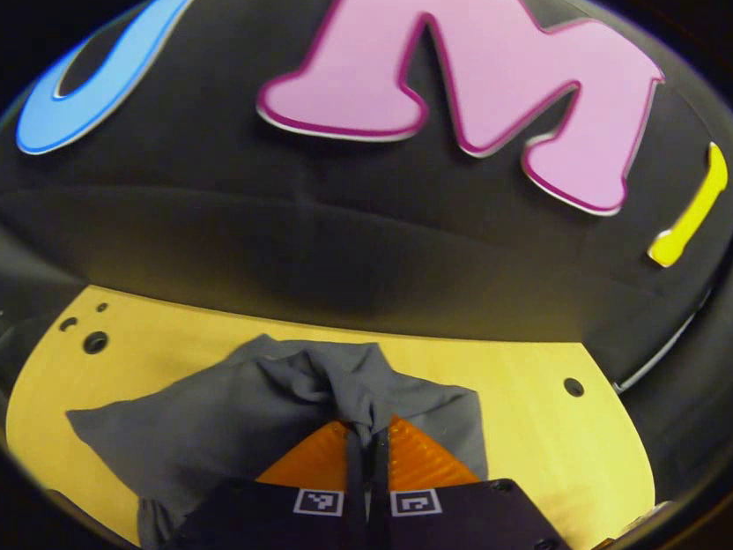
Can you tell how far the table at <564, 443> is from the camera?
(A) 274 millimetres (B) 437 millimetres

A

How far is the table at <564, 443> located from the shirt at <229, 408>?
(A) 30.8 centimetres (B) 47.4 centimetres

B

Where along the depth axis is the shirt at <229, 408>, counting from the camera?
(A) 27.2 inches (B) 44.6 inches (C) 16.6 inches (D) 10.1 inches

D

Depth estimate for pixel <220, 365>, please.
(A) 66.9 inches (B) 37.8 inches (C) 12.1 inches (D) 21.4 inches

C

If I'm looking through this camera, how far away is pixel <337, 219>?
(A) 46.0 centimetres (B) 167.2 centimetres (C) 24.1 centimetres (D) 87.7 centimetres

C

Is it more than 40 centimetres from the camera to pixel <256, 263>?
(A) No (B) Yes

A

